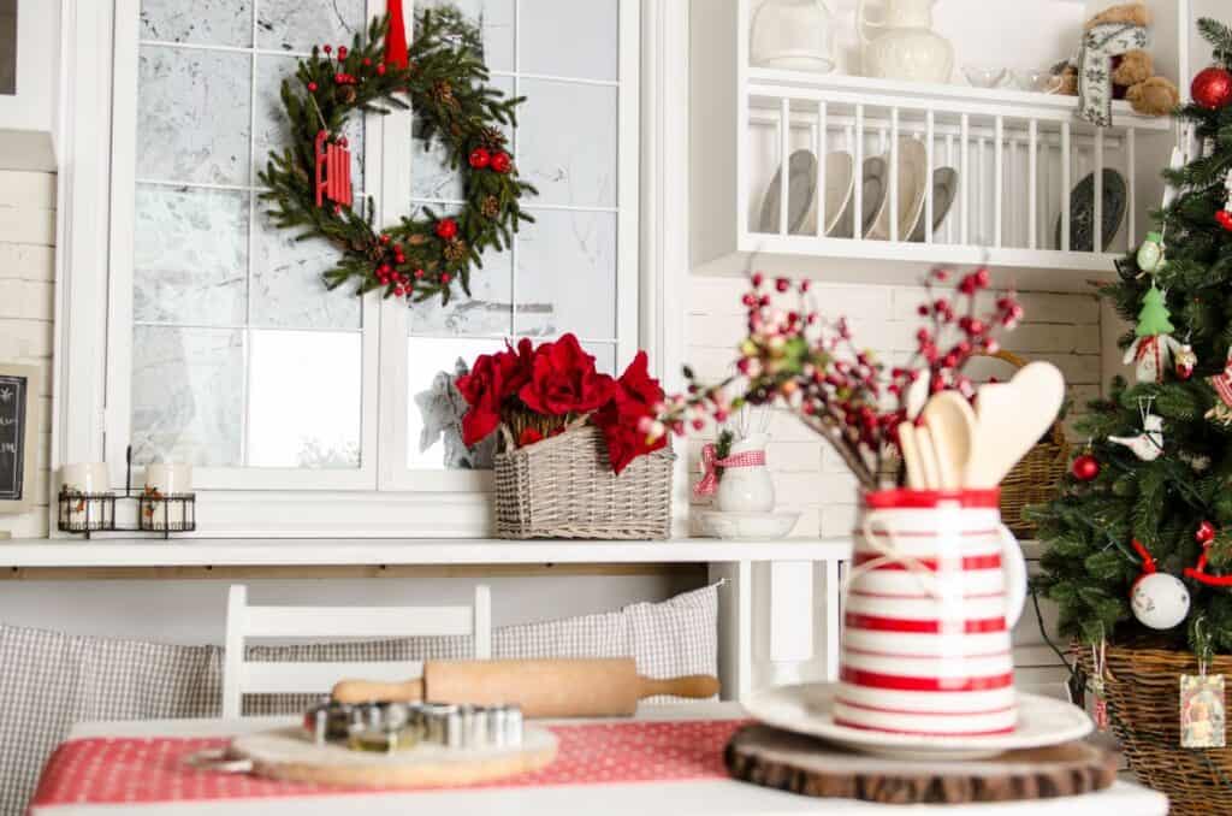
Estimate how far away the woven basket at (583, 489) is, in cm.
258.0
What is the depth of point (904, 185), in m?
2.94
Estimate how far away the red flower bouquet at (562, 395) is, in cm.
256.8
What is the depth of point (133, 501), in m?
2.56
